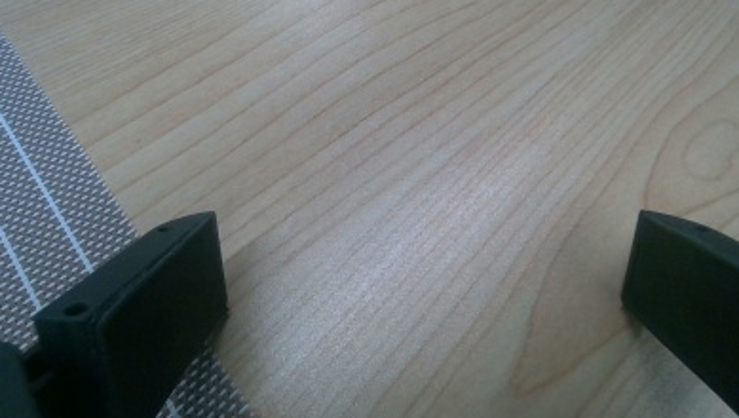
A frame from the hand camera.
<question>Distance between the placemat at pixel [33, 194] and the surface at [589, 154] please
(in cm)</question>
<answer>The distance of the placemat at pixel [33, 194] from the surface at [589, 154] is about 15.0cm.</answer>
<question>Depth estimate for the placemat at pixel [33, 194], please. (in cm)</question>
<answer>The distance between the lens and the placemat at pixel [33, 194] is 11.0cm.</answer>
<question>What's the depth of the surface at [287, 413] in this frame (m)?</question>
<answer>From the viewpoint of this photo, the surface at [287, 413] is 0.087m away.</answer>
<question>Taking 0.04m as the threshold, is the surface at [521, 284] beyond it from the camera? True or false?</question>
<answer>True.</answer>
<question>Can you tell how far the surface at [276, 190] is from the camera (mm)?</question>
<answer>Looking through the camera, the surface at [276, 190] is about 109mm away.</answer>
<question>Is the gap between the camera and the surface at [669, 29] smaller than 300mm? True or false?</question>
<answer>True.</answer>
